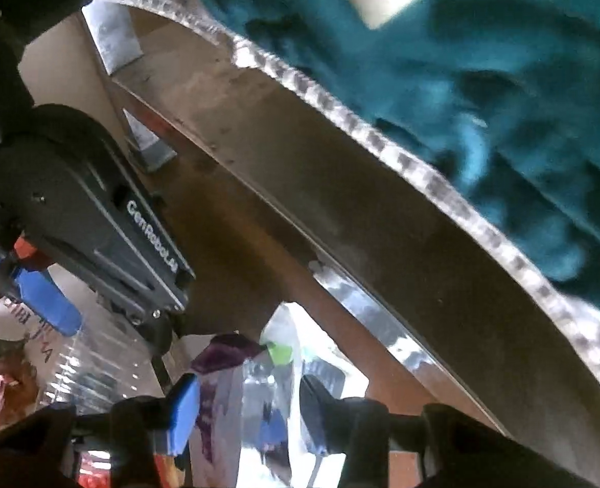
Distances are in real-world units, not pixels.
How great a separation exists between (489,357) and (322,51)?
0.467ft

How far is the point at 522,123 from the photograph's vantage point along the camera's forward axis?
0.050 m

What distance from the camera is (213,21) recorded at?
0.094m

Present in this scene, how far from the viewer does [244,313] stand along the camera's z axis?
265mm

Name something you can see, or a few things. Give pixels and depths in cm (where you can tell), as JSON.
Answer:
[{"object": "crinkled clear wrapper", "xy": [259, 397]}, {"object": "teal quilt", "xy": [489, 74], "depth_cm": 4.9}]

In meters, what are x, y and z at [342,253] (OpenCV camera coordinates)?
(0.019, 0.004, 0.170)

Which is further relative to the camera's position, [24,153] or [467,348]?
[467,348]

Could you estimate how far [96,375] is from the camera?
21.5 cm

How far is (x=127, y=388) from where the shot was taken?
0.697 ft

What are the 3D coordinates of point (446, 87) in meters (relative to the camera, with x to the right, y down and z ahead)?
(0.025, -0.026, 0.056)

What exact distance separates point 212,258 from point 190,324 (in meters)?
0.054

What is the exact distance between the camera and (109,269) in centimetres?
11.4

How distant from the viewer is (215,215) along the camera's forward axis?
0.301 meters

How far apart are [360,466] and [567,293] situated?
0.181 feet

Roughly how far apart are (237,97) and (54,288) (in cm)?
15.0

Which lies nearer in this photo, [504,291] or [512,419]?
[512,419]

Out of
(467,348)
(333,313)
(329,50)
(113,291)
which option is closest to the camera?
(329,50)

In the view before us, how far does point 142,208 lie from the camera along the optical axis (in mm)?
106
